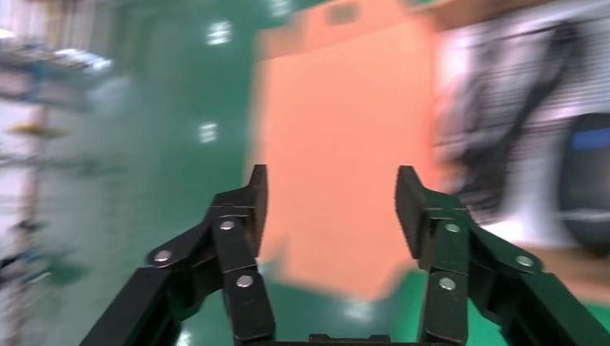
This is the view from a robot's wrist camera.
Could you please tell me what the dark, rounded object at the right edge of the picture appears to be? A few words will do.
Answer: A black computer mouse
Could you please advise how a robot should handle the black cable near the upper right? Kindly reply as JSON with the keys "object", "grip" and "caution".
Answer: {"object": "black cable", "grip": "gentle pinch around the bundle", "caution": "avoid pulling hard or bending it sharply"}
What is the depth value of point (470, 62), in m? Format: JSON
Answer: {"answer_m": 0.349}
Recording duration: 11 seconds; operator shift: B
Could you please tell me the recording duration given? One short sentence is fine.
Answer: The recording duration is 11 seconds.
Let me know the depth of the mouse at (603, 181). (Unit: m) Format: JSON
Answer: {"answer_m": 0.265}
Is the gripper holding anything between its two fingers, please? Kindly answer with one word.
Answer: No
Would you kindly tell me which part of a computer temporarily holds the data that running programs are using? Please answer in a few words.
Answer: Random-access memory (RAM)
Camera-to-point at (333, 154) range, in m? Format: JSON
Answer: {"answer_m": 0.467}
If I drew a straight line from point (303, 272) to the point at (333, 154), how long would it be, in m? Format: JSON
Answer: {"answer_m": 0.152}
